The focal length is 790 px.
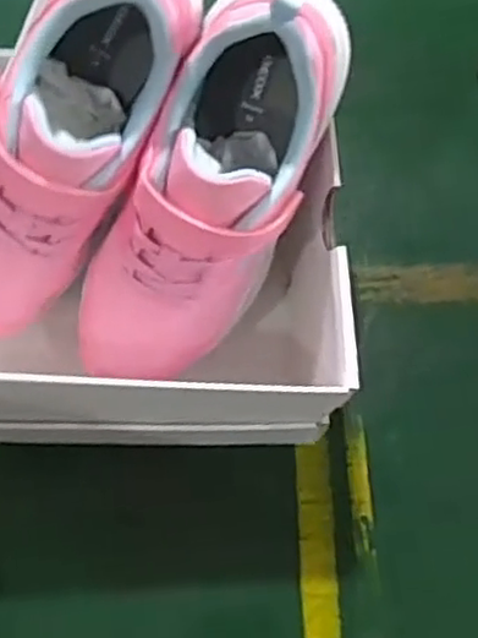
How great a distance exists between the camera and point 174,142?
1.153ft

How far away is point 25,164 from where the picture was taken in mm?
344

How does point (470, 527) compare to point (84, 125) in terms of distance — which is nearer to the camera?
point (84, 125)

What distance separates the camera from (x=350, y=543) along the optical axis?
46.0 centimetres

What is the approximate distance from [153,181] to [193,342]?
113mm

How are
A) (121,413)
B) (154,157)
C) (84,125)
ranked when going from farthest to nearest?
(121,413)
(84,125)
(154,157)

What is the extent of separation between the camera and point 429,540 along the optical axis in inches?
18.58

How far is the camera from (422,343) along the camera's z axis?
503mm

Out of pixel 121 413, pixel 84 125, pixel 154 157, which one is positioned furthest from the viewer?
pixel 121 413

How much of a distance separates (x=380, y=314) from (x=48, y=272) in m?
0.209

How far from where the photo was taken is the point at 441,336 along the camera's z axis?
50.4 centimetres

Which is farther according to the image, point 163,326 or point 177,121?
point 163,326

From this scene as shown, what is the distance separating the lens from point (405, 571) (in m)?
0.461

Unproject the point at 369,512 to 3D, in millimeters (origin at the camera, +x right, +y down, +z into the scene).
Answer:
(71, 105, 465)

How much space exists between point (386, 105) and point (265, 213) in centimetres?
53.4

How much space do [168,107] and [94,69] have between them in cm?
6.0

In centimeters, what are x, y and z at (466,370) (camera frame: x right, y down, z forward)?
(13.6, 2.9, 50.0)

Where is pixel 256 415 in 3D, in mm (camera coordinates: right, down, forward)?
(8, 51, 443)

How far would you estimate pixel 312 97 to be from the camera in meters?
0.353

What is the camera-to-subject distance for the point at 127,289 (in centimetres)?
41.3

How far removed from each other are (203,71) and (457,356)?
0.250 meters

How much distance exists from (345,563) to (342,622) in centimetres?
2.9
